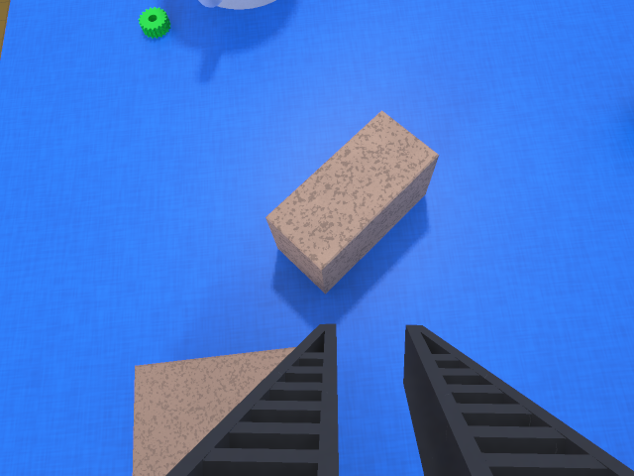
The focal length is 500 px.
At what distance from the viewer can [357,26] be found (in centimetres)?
33.2

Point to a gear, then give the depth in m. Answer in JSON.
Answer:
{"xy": [155, 23], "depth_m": 0.332}

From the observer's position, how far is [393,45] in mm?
325

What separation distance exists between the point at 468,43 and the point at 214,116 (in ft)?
0.556

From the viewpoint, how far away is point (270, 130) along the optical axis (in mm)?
308

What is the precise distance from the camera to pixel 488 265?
271 millimetres

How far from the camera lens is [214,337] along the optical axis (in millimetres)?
266

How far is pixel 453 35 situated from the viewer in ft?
1.067

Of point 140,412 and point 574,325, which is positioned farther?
point 574,325

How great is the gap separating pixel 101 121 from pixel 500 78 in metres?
0.253

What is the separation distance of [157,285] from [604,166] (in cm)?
26.3

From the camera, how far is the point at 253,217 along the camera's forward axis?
0.946 ft

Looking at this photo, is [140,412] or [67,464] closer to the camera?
[140,412]

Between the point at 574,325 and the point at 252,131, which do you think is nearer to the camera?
the point at 574,325

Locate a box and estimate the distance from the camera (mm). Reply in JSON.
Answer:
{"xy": [353, 200], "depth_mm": 238}

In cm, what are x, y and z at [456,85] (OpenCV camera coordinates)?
(8.7, -9.5, 31.2)

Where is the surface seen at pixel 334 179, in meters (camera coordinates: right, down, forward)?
(0.008, -0.028, 0.242)

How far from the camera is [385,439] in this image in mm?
244

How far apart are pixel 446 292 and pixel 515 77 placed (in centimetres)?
14.6
